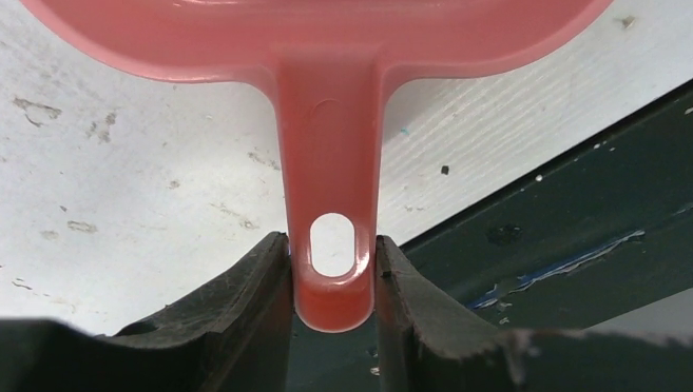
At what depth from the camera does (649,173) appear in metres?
0.186

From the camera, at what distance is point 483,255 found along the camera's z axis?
221mm

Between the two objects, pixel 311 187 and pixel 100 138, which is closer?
pixel 311 187

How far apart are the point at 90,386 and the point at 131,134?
0.469 ft

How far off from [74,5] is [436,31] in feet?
0.294

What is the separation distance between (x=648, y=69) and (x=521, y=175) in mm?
57

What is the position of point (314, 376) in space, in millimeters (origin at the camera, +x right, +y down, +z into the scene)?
(-21, 120, 305)

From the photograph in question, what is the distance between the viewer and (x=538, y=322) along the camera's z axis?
10.38 inches

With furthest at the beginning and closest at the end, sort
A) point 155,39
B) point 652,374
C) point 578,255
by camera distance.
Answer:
point 578,255 > point 155,39 > point 652,374

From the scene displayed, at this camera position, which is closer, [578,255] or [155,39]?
[155,39]

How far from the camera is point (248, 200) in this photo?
190 mm

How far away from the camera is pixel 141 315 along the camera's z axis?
0.250 metres

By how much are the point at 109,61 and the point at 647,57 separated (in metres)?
0.163

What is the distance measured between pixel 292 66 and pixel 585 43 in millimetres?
98

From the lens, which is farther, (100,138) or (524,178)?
(524,178)

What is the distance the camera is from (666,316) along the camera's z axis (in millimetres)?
266

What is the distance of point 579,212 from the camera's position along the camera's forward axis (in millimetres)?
202

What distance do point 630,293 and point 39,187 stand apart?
0.951ft

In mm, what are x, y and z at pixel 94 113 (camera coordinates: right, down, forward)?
(-87, -29, 157)

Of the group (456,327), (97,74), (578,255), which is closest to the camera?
(456,327)

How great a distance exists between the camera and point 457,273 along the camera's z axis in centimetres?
23.0

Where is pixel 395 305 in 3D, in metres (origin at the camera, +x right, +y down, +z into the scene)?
(0.009, 0.021, 0.089)

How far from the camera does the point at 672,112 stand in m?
0.166
